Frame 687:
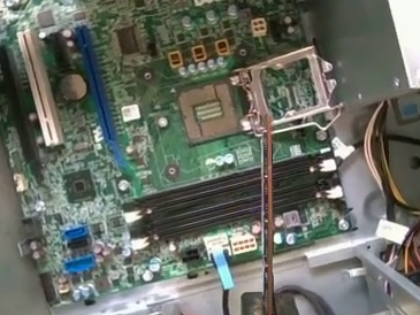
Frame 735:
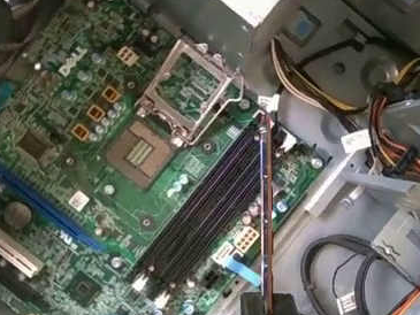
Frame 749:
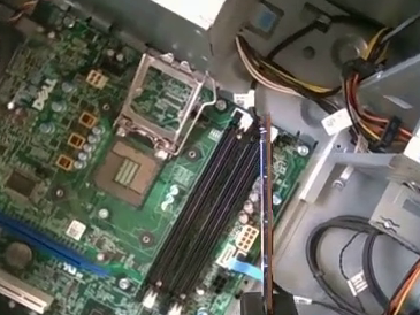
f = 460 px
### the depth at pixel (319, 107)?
35.9 centimetres

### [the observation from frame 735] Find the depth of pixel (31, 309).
35.7 centimetres

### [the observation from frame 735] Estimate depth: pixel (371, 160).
34.3 centimetres

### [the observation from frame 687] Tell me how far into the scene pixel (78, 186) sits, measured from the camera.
35.4 centimetres

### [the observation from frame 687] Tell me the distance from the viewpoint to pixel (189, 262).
35.2 centimetres

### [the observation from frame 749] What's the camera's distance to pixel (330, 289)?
34.7 centimetres

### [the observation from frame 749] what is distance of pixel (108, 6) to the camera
28.9 centimetres

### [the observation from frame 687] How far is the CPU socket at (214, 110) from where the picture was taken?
35.0 centimetres

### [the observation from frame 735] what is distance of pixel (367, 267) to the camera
33.1 centimetres

